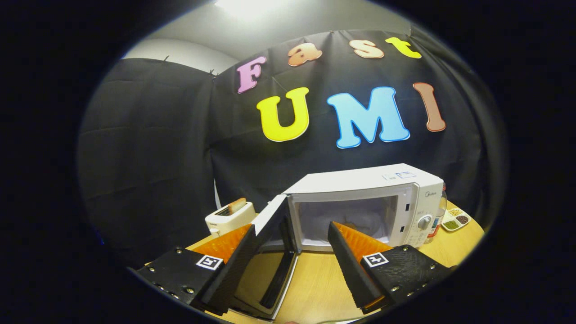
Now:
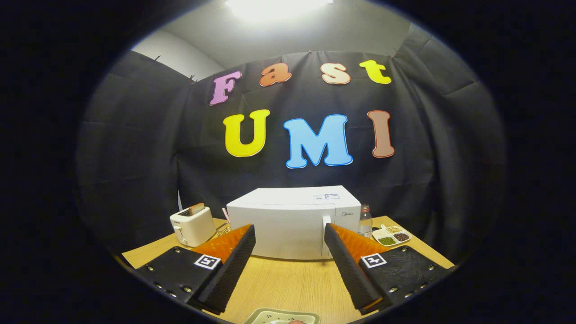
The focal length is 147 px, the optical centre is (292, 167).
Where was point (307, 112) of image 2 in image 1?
[350, 86]
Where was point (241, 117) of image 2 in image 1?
[276, 98]
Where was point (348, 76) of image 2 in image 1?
[380, 51]
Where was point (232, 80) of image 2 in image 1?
[257, 65]
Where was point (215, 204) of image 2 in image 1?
[258, 198]
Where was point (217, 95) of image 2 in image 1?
[244, 82]
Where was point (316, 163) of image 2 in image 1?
[371, 140]
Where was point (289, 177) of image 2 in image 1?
[342, 159]
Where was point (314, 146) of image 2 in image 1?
[366, 122]
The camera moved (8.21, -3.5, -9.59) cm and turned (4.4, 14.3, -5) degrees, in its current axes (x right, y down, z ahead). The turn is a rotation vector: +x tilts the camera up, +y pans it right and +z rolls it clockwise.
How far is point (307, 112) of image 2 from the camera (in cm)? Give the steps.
Same point in image 1: (350, 86)
Lens distortion: too large to triangulate
Estimated depth ≈ 75.2 cm
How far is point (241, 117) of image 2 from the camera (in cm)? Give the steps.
Same point in image 1: (276, 98)
Lens distortion: too large to triangulate
Estimated depth ≈ 82.9 cm
